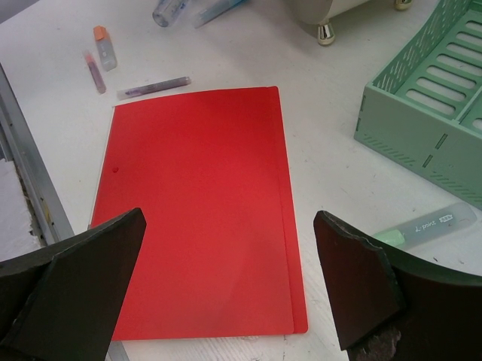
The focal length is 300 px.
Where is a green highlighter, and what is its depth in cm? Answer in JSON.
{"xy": [422, 226], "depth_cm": 28.4}
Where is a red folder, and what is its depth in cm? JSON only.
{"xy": [204, 204], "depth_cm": 34.7}
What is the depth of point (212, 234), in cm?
32.8
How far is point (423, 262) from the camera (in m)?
0.09
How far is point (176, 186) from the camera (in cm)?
36.3
